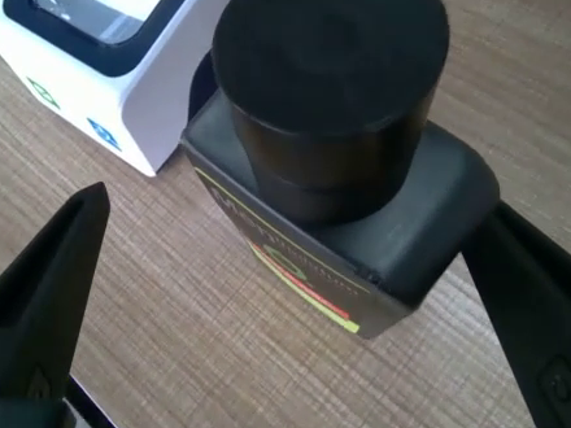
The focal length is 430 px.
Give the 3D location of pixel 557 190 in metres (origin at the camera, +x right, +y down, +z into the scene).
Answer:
(0.103, -0.009, 0.173)

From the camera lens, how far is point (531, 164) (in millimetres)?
177

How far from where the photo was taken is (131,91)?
0.493 ft

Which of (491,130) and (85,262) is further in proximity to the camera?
(491,130)

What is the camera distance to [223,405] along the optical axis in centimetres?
16.2

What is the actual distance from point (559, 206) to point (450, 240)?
11.5 cm

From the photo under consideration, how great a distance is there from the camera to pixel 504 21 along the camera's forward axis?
7.59 inches

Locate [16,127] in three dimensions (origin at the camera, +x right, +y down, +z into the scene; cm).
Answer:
(-14.1, -4.6, 20.6)

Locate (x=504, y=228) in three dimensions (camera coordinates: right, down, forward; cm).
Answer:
(4.8, 0.3, 9.9)

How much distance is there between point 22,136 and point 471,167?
0.694 ft

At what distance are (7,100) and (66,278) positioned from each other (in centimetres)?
18.0

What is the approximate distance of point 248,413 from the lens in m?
0.160

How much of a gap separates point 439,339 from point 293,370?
55 mm

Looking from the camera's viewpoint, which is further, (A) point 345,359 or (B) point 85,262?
(A) point 345,359

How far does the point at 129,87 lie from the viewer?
0.491 feet

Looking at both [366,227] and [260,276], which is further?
[260,276]

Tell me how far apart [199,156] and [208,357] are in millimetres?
106

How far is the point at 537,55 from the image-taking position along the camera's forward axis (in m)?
0.187

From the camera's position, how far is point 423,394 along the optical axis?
0.157 metres

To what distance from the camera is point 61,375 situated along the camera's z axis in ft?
0.272

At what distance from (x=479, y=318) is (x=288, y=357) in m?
0.072
